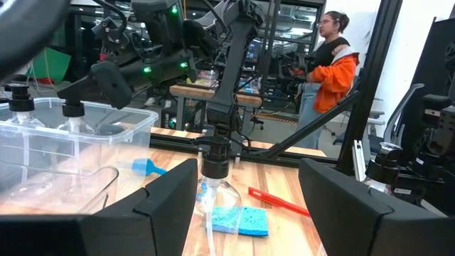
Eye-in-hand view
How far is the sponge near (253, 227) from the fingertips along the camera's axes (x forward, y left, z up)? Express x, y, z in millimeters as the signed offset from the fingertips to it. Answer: (265, -29, -141)
